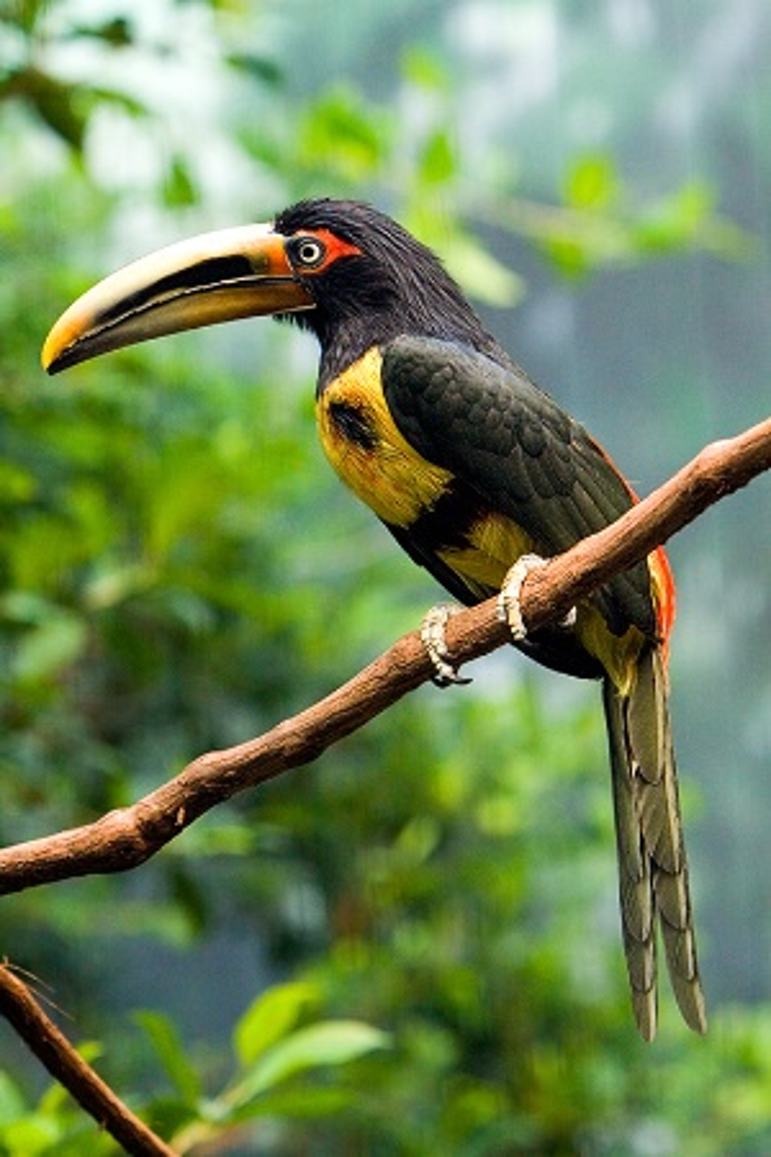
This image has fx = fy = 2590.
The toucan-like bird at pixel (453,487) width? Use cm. 8.5 centimeters wide.
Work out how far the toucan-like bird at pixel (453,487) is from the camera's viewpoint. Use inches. About 41.4 inches.
